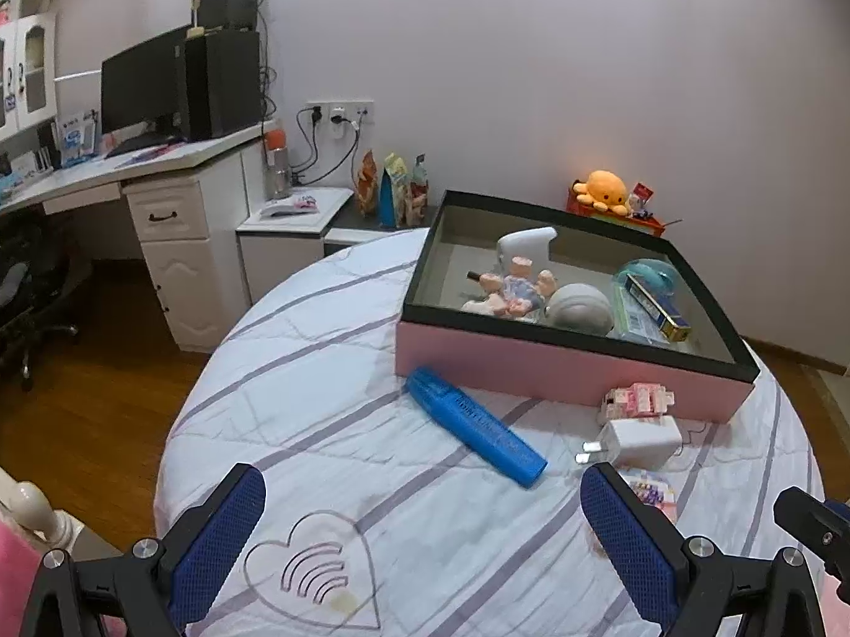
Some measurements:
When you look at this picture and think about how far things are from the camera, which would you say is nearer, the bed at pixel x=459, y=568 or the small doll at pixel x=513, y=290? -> bed
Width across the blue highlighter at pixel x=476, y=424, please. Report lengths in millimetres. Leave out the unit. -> 24
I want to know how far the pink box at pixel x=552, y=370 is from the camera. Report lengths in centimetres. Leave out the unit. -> 23.4
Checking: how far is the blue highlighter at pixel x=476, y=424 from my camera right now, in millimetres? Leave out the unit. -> 217
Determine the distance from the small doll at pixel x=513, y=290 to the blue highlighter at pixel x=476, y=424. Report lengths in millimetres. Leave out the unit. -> 94
